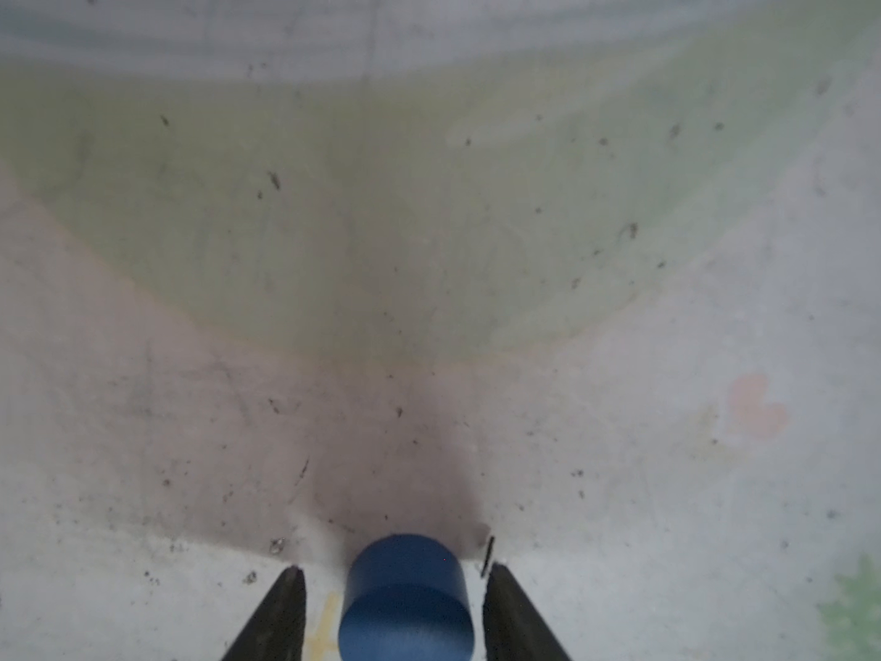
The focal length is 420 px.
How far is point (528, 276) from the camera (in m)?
0.09
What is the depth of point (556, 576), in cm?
10.5
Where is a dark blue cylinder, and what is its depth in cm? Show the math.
Position in the image: (406, 632)
Edge pixels: (338, 629), (469, 605)
Span in pixels = √((469 − 338)² + (629 − 605)²) = 133 px
Real span ≈ 2.9 cm
Distance = focal length × real span / span in pixels = 420 × 2.9 / 133 = 9.2 cm
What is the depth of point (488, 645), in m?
0.09
